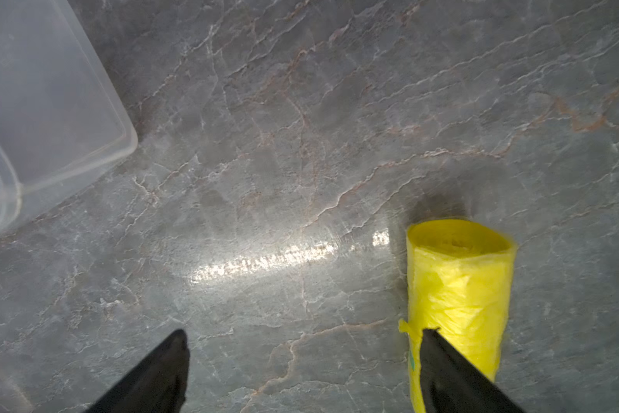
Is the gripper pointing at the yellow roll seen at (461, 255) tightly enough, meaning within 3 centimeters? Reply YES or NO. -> NO
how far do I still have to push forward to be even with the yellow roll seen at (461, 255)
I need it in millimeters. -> 40 millimeters
